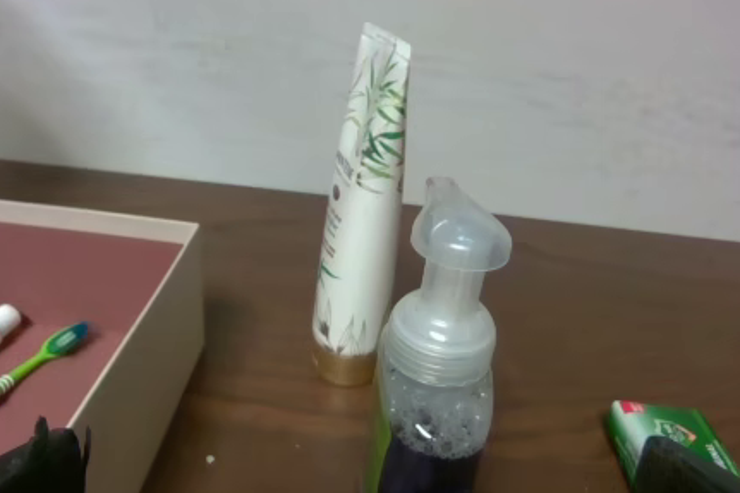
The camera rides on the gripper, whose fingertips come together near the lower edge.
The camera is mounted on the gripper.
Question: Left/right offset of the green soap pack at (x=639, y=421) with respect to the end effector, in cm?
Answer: 16.2 centimetres right

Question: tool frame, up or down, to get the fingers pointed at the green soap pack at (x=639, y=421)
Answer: Down

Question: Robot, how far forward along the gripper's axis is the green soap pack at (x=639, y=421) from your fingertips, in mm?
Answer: About 185 millimetres

